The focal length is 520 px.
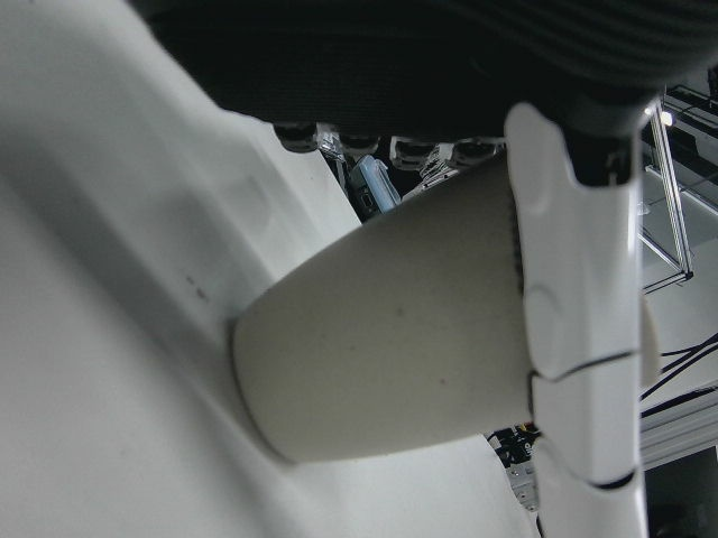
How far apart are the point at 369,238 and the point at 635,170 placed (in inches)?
2.44

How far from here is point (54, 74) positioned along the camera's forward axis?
13.6 cm

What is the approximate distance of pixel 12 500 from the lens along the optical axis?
0.08 m

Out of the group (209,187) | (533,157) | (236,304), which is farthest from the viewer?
(209,187)

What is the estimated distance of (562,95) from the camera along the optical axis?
0.227 feet

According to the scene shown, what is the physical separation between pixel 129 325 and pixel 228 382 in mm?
39

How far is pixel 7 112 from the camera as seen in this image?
113mm

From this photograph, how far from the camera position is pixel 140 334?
0.402ft

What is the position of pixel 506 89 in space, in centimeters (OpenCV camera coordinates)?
(2.2, -2.7, 7.9)

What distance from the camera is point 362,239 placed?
124mm

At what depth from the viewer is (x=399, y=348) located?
0.12m

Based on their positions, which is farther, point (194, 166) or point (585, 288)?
point (194, 166)

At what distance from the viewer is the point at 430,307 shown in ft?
0.36

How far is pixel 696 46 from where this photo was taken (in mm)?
60

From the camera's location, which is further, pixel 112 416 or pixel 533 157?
pixel 112 416

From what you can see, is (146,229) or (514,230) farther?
(146,229)

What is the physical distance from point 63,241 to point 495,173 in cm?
9.4

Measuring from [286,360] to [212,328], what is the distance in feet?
0.11

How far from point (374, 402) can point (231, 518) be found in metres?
0.04

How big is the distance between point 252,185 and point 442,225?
155 millimetres

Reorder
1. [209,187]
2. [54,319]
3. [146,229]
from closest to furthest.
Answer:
[54,319] < [146,229] < [209,187]

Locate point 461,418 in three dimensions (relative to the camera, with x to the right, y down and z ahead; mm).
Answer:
(23, 35, 118)

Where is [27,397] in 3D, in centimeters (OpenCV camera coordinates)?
(-5.6, 2.2, 8.8)
